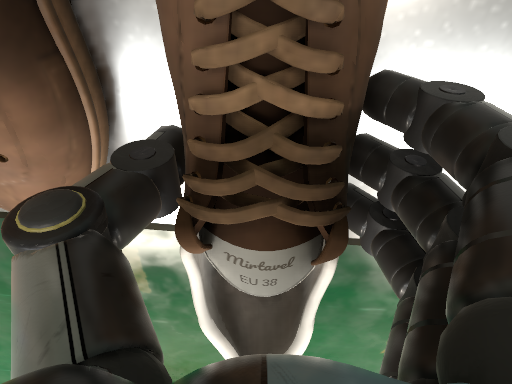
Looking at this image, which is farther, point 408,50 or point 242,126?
point 408,50

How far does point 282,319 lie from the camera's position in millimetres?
192

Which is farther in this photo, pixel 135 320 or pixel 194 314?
pixel 194 314

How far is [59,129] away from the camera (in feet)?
0.530

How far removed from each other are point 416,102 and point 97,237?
11.9cm

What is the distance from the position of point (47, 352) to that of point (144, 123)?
162 mm

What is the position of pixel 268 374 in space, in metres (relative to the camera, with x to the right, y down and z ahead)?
(0.001, 0.021, 0.035)

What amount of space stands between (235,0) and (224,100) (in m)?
0.027

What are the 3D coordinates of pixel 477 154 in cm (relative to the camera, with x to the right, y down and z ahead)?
(6.3, -1.1, 8.9)

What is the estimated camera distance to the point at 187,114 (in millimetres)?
105

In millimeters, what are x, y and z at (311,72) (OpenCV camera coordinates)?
(17, -36, 95)

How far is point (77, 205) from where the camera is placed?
0.097 meters

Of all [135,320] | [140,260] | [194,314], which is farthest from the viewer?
[194,314]

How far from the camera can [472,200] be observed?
0.245 ft

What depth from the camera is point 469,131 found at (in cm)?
9.3

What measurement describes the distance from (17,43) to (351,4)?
0.444ft

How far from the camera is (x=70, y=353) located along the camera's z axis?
0.206 feet

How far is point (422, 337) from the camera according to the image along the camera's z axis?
2.95 inches

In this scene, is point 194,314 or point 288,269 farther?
point 194,314

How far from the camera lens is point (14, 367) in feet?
0.217

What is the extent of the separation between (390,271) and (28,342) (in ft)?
0.413

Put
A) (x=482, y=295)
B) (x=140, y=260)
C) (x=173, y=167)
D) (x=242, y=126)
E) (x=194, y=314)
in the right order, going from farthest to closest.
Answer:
(x=194, y=314) > (x=140, y=260) > (x=173, y=167) > (x=242, y=126) > (x=482, y=295)

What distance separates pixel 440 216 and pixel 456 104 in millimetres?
38
